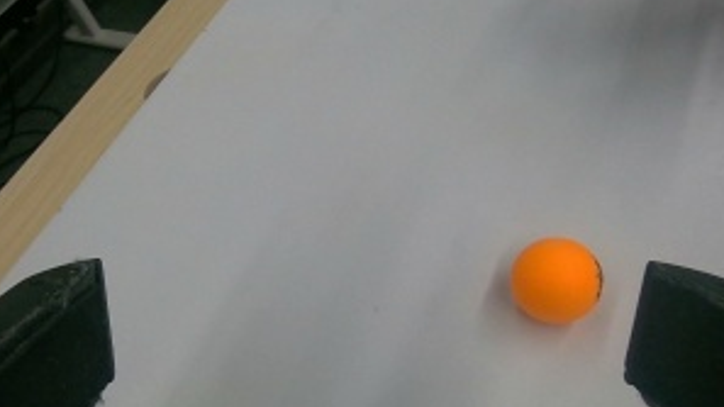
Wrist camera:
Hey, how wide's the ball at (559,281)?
3.9 centimetres wide.
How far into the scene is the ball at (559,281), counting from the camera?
Looks like 23.5 centimetres.
